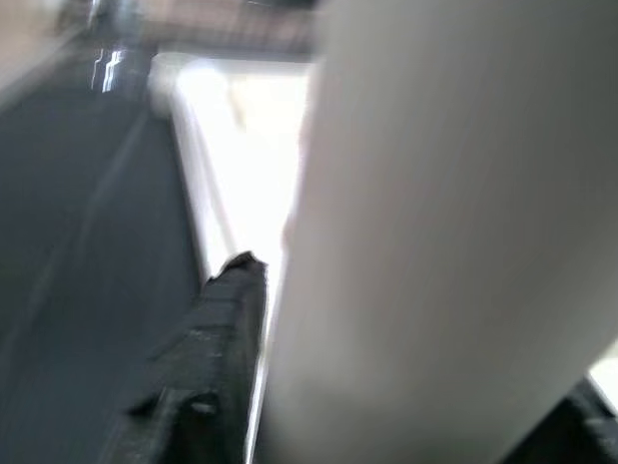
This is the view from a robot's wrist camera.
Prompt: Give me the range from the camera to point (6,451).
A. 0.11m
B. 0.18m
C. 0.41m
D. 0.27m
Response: B

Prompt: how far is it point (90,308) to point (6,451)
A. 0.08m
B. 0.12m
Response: A

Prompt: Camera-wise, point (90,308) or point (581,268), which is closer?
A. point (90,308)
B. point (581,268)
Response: B

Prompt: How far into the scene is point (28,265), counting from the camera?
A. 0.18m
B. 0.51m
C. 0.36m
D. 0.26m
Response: D

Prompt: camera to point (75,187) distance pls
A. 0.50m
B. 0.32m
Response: B

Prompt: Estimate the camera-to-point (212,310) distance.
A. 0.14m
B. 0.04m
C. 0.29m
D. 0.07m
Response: D

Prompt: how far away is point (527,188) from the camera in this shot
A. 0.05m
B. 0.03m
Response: A

